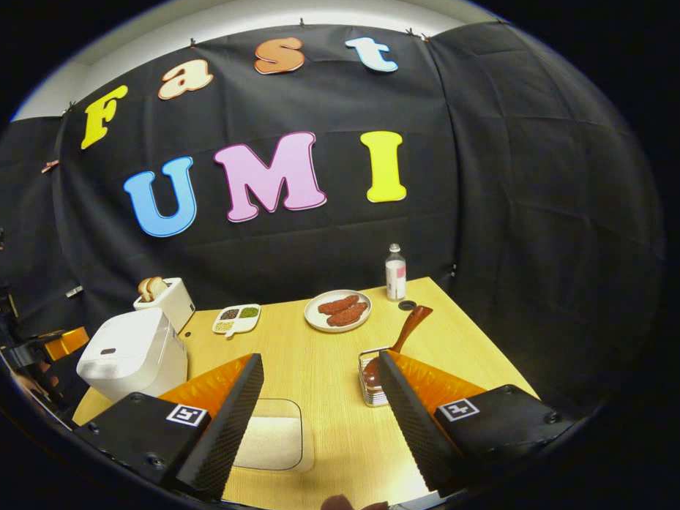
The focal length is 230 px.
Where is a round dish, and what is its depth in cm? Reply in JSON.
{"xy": [318, 318], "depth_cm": 65.4}
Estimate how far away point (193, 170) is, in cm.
70.3
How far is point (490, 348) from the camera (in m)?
0.381
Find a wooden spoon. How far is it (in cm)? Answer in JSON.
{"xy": [421, 311], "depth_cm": 33.8}
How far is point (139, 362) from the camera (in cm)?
27.7
